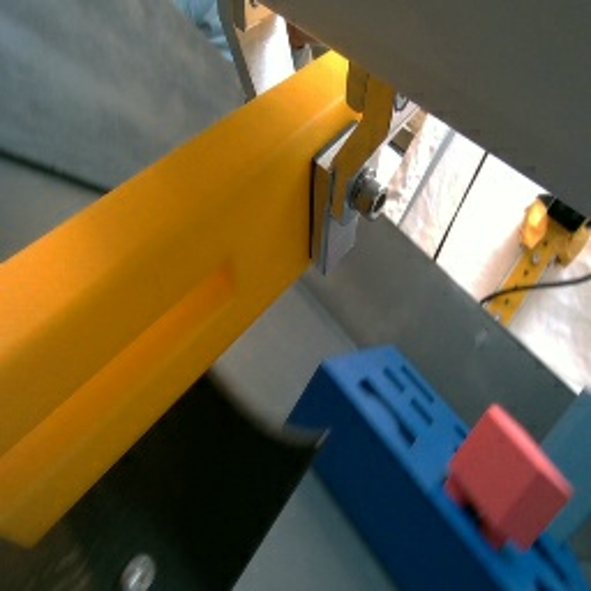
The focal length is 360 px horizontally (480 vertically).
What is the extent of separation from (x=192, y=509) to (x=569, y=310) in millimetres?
578

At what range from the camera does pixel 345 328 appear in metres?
0.55

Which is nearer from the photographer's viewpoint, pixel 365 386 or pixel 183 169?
pixel 183 169

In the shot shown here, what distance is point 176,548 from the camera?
0.14m

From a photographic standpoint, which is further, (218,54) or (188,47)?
(218,54)

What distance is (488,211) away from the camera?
1.865 feet

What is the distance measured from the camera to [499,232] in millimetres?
558

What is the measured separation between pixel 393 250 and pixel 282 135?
46.8 centimetres

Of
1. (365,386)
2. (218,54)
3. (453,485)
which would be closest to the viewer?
(453,485)

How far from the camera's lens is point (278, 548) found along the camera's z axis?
187 mm

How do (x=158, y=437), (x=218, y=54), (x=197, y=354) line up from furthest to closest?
(x=218, y=54) → (x=158, y=437) → (x=197, y=354)

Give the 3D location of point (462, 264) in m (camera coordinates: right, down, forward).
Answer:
(0.279, -0.038, 0.575)

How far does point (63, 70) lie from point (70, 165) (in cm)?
6.2

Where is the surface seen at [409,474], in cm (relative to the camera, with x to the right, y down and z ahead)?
(7.6, 8.4, 22.5)

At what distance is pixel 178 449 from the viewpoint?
0.476 ft

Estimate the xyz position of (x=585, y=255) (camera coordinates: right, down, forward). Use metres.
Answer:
(0.420, -0.043, 0.506)

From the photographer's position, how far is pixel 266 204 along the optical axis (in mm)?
112

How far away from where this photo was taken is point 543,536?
1.022 feet

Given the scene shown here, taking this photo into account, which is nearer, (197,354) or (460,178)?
(197,354)

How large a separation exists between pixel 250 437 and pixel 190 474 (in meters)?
0.03

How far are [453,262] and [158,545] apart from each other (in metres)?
0.56

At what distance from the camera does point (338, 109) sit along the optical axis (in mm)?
122

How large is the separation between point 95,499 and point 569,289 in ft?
2.01
